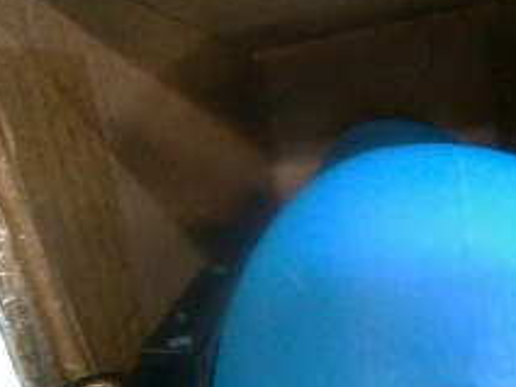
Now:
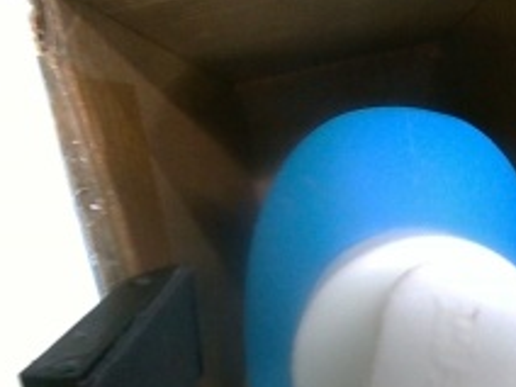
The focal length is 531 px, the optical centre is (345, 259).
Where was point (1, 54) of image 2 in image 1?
out of view
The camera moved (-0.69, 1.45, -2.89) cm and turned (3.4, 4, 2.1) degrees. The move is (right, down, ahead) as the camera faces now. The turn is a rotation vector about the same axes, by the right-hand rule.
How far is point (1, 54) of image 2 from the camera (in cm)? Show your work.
In image 1: out of view, so can't triangulate
Estimated depth ≈ 24.3 cm
